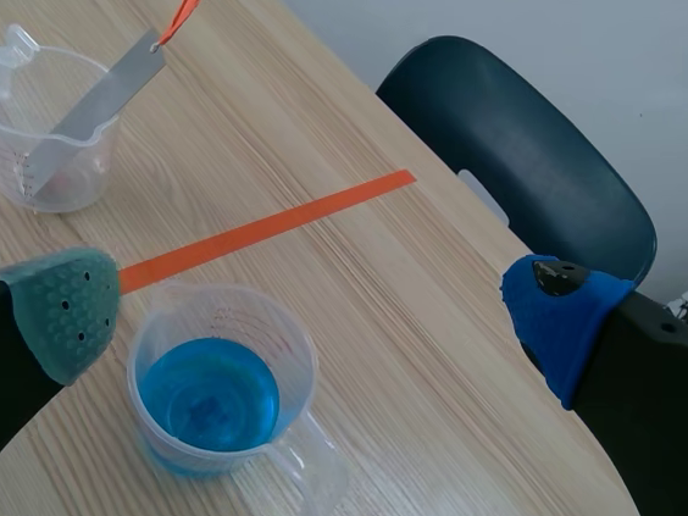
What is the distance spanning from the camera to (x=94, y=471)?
0.266 meters

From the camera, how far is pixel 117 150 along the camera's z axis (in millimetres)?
408

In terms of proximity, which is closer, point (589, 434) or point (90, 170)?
point (90, 170)

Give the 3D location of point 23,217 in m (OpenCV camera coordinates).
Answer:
(-0.227, -0.029, 0.341)

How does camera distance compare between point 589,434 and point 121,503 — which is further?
point 589,434

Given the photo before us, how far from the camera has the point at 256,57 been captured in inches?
22.28

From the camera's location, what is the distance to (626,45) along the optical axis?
1029 millimetres

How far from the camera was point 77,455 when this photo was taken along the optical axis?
10.53 inches

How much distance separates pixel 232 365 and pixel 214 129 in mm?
259

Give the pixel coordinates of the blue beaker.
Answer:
(217,389)

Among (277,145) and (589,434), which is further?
(277,145)

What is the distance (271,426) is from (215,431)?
0.113 feet

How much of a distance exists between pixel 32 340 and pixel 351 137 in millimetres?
479

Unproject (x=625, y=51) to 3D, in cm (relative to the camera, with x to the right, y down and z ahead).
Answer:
(63.0, -46.2, 103.9)

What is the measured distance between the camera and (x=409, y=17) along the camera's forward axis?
103.8 centimetres

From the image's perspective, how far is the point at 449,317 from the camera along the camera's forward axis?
0.424m

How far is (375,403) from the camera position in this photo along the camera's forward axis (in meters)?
0.349

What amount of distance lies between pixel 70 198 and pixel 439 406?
0.309 m
